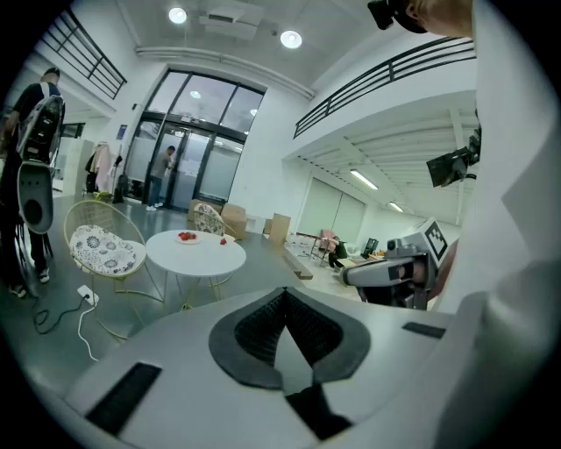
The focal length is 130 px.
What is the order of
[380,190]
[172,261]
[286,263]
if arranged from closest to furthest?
[172,261] < [286,263] < [380,190]

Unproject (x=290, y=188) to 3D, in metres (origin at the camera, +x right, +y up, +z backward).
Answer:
(0.245, 1.114, -4.119)

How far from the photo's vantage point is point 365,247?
603.7 cm

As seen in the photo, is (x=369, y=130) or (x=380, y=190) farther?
(x=380, y=190)

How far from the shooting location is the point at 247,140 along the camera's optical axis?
336.6 centimetres

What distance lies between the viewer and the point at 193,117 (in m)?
2.817

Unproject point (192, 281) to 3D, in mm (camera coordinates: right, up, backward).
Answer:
(-935, -600, -1157)

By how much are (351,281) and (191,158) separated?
14.793 feet

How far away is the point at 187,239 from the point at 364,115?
2246 millimetres

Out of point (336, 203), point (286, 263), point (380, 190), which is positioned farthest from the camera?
point (336, 203)

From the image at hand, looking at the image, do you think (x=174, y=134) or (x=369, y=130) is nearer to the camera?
(x=369, y=130)

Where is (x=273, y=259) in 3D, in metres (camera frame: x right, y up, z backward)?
(-0.188, -0.677, -2.506)

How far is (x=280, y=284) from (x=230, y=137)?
4.055 m

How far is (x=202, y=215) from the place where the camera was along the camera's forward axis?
3.546ft

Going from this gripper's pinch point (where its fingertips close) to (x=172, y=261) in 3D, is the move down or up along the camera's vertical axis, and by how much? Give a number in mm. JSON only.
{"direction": "down", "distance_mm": 89}

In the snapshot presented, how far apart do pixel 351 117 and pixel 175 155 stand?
4309mm

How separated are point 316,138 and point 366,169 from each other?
155.3 cm

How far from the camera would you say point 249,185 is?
3653 millimetres

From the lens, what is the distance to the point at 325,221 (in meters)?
5.000

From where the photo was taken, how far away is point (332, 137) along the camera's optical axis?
203.0cm

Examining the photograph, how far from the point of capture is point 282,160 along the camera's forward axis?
381.3 centimetres

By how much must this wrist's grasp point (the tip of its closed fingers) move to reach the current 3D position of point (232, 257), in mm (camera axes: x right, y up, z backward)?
(-253, -110, -507)

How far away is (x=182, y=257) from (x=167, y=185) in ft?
13.287

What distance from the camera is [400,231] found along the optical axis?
4837 millimetres

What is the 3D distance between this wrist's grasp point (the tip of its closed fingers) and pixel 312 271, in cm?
317.9

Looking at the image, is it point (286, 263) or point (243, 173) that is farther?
point (243, 173)

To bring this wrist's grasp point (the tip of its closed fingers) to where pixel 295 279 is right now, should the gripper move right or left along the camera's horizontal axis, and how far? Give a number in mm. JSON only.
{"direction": "right", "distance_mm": 193}
